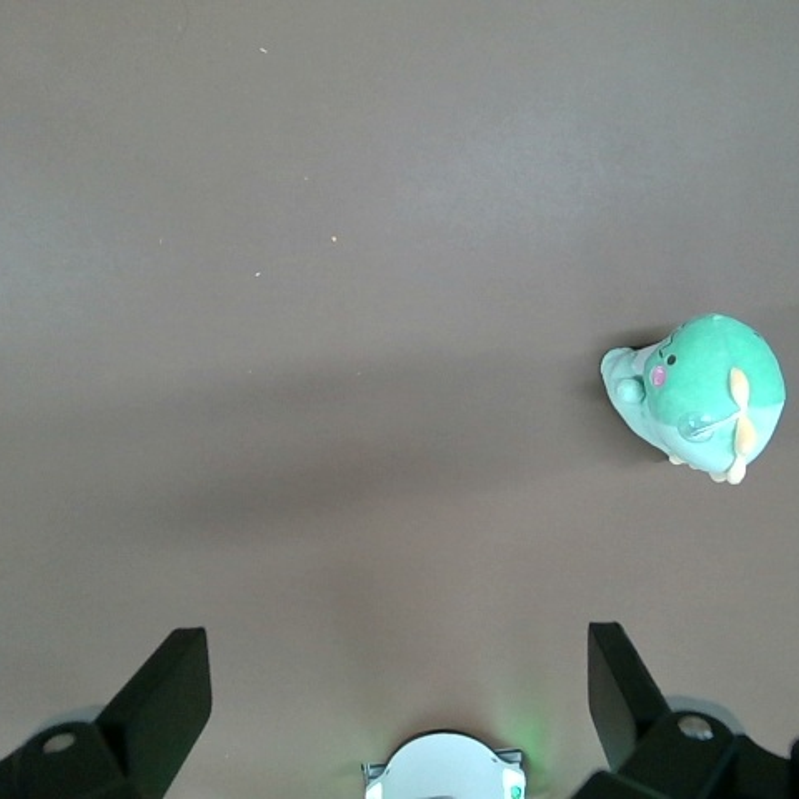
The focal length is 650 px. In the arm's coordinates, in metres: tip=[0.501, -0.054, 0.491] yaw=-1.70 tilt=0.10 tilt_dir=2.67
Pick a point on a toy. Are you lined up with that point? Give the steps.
Toy: pixel (701, 392)
Going straight down, the gripper lands at: (441, 360)
Gap right in the image ≈ 0.196 m
Gap up in the image ≈ -0.001 m
Image right, in the arm's axes = (cos(yaw), sin(yaw)) = (cos(-1.70), sin(-1.70)) = (-0.129, -0.992)
Image up, in the arm's axes = (-sin(yaw), cos(yaw)) = (0.992, -0.129)
Move = gap right × image right + gap up × image up = 0.196 × (-0.129, -0.992) + (-0.001) × (0.992, -0.129) = (-0.026, -0.194) m
Target = tip + move = (0.501, -0.054) + (-0.026, -0.194) = (0.475, -0.248) m
Length of the move = √((-0.026)² + (-0.194)²) = 0.196 m
Lined up (within 0.02 m)? 0.196 ≥ 0.02, so no
